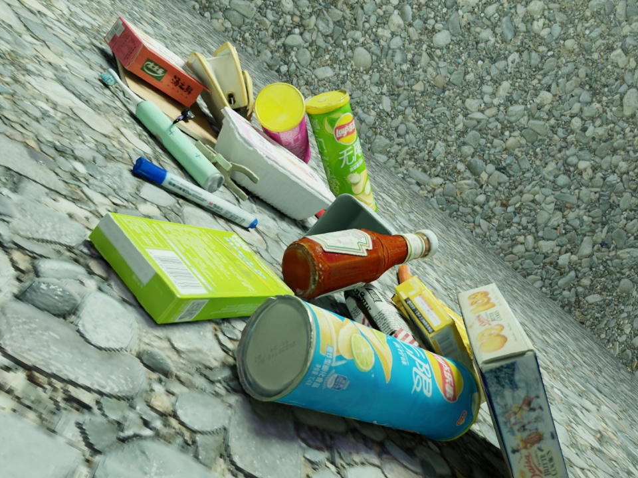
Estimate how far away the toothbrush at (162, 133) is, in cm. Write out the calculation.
Edges: (110, 69), (220, 187)
Actual size across the view ≈ 18.7 cm
Apparent size = √((220 − 110)² + (187 − 69)²) = 161 px
Focal length ≈ 610 px
Depth = focal length × actual size ÷ apparent size = 610 × 18.7 ÷ 161 = 70.9 cm
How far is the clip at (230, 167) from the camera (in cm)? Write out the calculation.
Edges: (195, 145), (247, 195)
Actual size across the view ≈ 8.4 cm
Apparent size = √((247 − 195)² + (195 − 145)²) = 72 px
Depth = focal length × actual size ÷ apparent size = 610 × 8.4 ÷ 72 = 71.2 cm
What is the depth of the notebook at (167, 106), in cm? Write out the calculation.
Edges: (116, 59), (216, 139)
Actual size across the view ≈ 18.4 cm
Apparent size = √((216 − 116)² + (139 − 59)²) = 128 px
Depth = focal length × actual size ÷ apparent size = 610 × 18.4 ÷ 128 = 87.7 cm
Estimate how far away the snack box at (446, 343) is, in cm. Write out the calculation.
Edges: (391, 298), (482, 387)
Actual size across the view ≈ 13.7 cm
Apparent size = √((482 − 391)² + (387 − 298)²) = 127 px
Depth = focal length × actual size ÷ apparent size = 610 × 13.7 ÷ 127 = 65.8 cm
